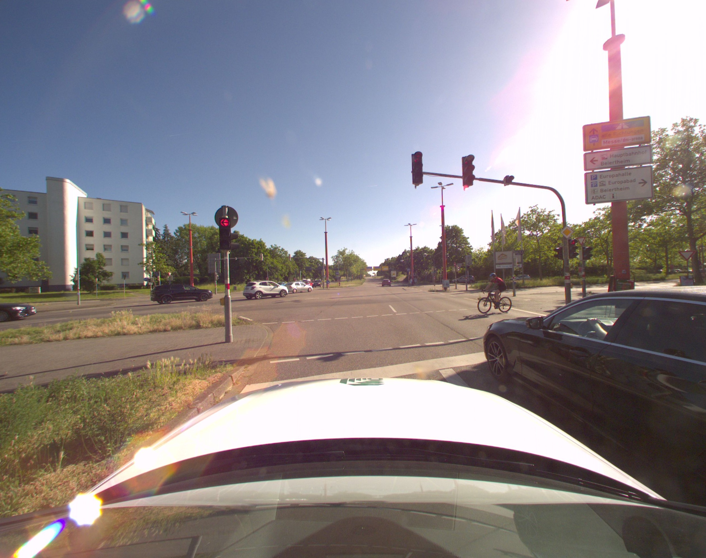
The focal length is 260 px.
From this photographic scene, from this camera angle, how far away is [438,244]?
67.7 metres

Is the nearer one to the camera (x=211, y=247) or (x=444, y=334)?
(x=444, y=334)

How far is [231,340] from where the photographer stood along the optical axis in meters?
6.84

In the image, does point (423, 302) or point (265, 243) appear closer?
point (423, 302)

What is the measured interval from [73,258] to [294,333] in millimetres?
66671

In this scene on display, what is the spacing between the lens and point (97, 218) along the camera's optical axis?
175ft

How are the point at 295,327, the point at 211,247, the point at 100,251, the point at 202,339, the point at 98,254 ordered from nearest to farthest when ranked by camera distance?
the point at 202,339 → the point at 295,327 → the point at 98,254 → the point at 100,251 → the point at 211,247

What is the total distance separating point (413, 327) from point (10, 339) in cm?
1239

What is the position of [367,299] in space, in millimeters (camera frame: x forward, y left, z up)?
(19983, -680, -1636)

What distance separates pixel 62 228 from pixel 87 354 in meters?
64.1

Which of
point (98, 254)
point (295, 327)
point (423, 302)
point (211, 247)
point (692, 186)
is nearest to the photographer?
point (295, 327)

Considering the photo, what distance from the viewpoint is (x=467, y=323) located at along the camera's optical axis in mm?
8858

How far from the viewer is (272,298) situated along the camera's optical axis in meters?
24.0

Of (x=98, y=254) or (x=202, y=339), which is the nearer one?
(x=202, y=339)

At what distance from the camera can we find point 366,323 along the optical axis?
9480 mm

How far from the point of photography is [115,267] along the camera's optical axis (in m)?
54.6

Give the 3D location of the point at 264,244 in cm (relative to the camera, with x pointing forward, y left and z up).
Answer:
(6643, 2362, 810)

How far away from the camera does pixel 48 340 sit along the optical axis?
788cm

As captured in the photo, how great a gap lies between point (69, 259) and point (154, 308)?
5003 cm

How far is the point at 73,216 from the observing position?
50360 mm

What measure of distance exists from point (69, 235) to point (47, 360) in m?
63.8

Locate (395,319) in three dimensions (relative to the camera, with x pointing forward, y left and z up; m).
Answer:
(10.10, -1.44, -1.59)

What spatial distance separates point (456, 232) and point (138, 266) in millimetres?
72381
